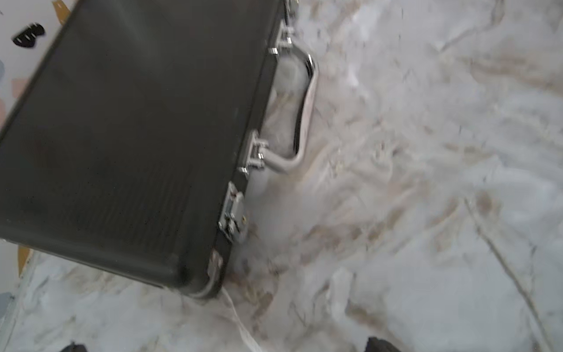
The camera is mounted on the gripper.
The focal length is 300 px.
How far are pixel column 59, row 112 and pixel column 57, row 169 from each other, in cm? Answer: 5.3
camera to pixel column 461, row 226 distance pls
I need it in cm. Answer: 20.8
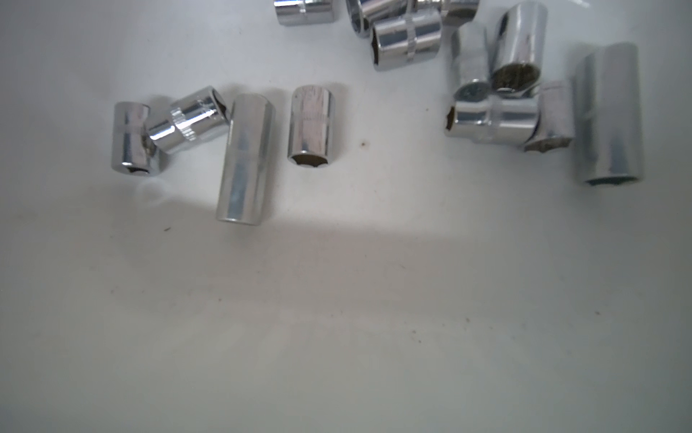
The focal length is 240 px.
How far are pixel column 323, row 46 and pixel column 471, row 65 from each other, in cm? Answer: 6.4
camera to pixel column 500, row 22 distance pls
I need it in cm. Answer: 10.2
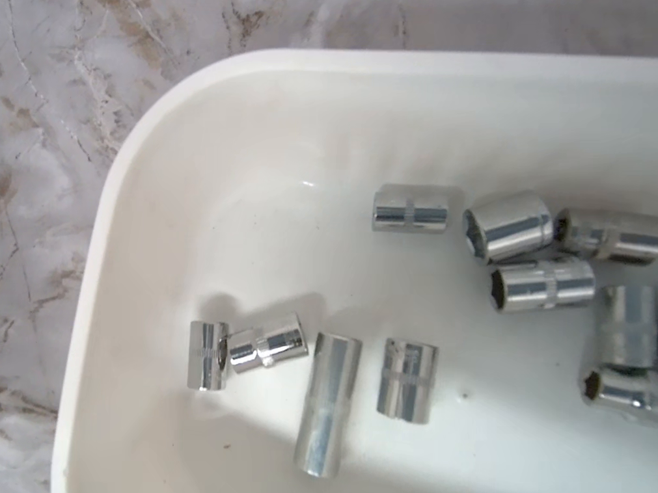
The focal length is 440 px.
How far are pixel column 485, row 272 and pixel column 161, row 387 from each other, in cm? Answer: 13.3
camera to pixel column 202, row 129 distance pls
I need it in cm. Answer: 14.0
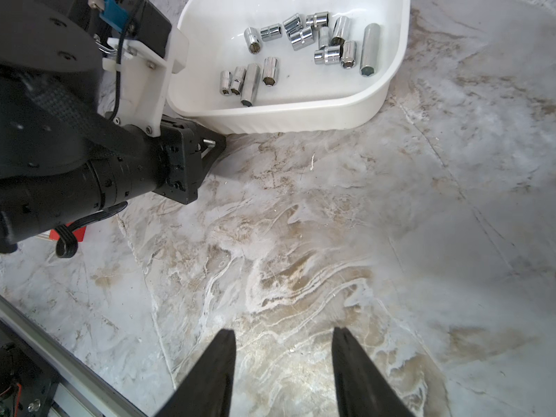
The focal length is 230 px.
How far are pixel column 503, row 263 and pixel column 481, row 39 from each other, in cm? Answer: 19.6
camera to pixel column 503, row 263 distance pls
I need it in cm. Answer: 18.3
